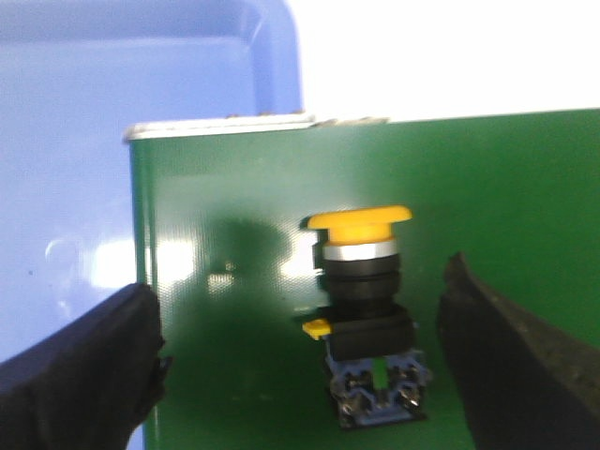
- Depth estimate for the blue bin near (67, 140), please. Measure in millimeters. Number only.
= 239
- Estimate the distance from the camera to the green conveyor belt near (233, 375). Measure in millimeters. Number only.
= 170
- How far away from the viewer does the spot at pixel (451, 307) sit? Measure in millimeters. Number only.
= 102
